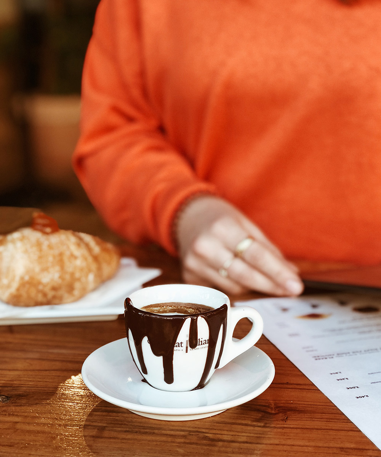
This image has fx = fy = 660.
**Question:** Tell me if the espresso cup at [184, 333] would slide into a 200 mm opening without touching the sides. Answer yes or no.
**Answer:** Yes

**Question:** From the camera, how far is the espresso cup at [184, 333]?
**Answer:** The distance between the lens and the espresso cup at [184, 333] is 403 mm.

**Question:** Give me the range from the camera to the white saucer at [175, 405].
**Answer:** The distance between the lens and the white saucer at [175, 405] is 399 mm.

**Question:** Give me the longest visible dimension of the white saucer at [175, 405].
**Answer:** Lengthwise, the white saucer at [175, 405] comes in at around 114 mm.

